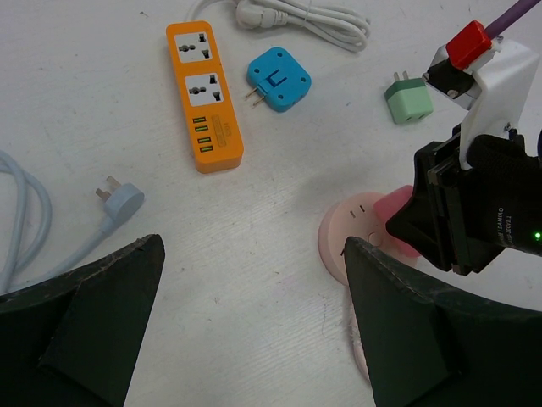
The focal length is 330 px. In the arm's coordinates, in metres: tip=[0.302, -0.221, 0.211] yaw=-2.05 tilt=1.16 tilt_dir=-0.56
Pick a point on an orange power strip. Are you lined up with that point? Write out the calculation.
Orange power strip: at (212, 120)
Where the gripper would land if it went straight down: (222, 273)
Gap right in the picture ≈ -0.019 m
Gap up in the picture ≈ 0.147 m
Picture right, in the arm's axes = (cos(yaw), sin(yaw)) = (cos(-2.05), sin(-2.05)) = (-0.461, -0.887)
Picture up, in the arm's axes = (-sin(yaw), cos(yaw)) = (0.887, -0.461)
Move = gap right * picture right + gap up * picture up = -0.019 * (-0.461, -0.887) + 0.147 * (0.887, -0.461) = (0.139, -0.051) m
Target = tip + move = (0.302, -0.221) + (0.139, -0.051) = (0.441, -0.272) m
Distance to move = sqrt(0.139^2 + (-0.051)^2) = 0.148 m
Lined up (within 0.02 m)? 0.148 >= 0.02, so no
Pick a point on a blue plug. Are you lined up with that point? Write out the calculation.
Blue plug: at (277, 76)
Where the gripper would land if it went straight down: (222, 273)
Gap right in the picture ≈ 0.050 m
Gap up in the picture ≈ 0.215 m
Picture right, in the arm's axes = (cos(yaw), sin(yaw)) = (cos(-2.05), sin(-2.05)) = (-0.461, -0.887)
Picture up, in the arm's axes = (-sin(yaw), cos(yaw)) = (0.887, -0.461)
Move = gap right * picture right + gap up * picture up = 0.050 * (-0.461, -0.887) + 0.215 * (0.887, -0.461) = (0.168, -0.143) m
Target = tip + move = (0.302, -0.221) + (0.168, -0.143) = (0.470, -0.364) m
Distance to move = sqrt(0.168^2 + (-0.143)^2) = 0.221 m
Lined up (within 0.02 m)? 0.221 >= 0.02, so no
